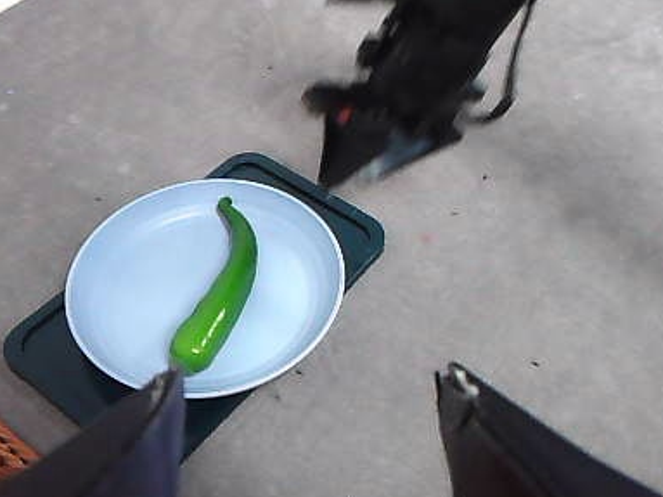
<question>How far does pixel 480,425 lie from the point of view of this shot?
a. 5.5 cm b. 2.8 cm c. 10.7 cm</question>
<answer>c. 10.7 cm</answer>
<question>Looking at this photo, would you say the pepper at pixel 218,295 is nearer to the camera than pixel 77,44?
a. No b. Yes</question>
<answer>b. Yes</answer>
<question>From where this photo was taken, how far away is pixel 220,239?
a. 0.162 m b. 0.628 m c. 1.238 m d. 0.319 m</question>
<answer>b. 0.628 m</answer>
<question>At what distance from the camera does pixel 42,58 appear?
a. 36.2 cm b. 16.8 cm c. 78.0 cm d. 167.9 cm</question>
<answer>c. 78.0 cm</answer>
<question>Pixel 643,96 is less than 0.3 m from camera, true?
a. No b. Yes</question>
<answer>a. No</answer>
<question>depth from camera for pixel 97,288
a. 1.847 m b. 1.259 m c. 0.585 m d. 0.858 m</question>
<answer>c. 0.585 m</answer>
